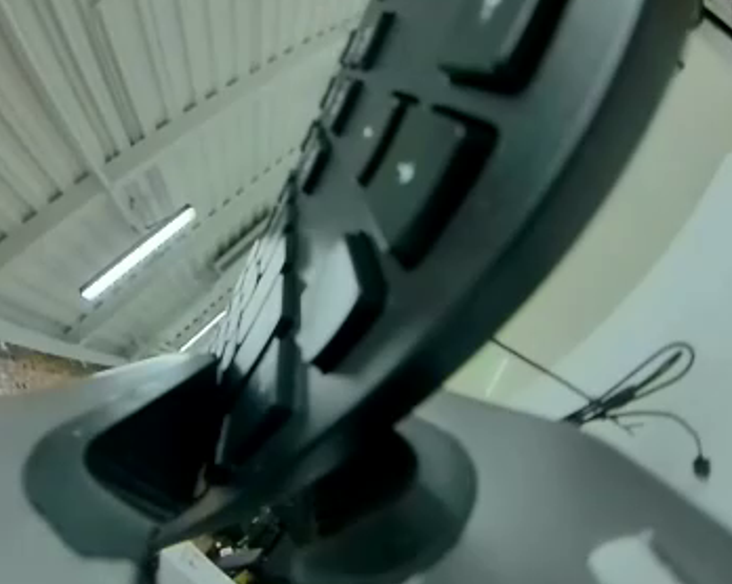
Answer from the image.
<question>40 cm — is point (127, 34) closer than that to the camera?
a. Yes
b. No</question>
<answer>b. No</answer>
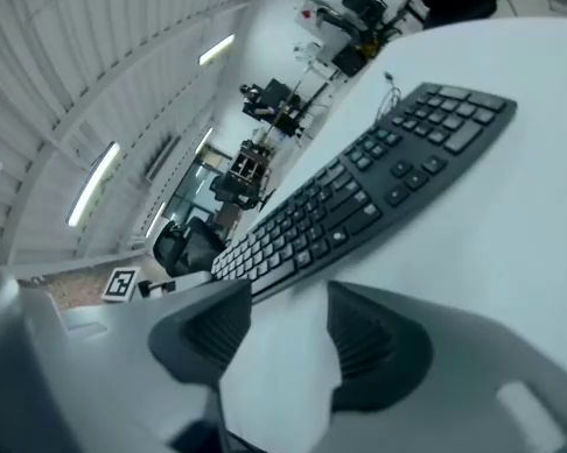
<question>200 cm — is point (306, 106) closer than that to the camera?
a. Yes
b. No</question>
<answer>b. No</answer>
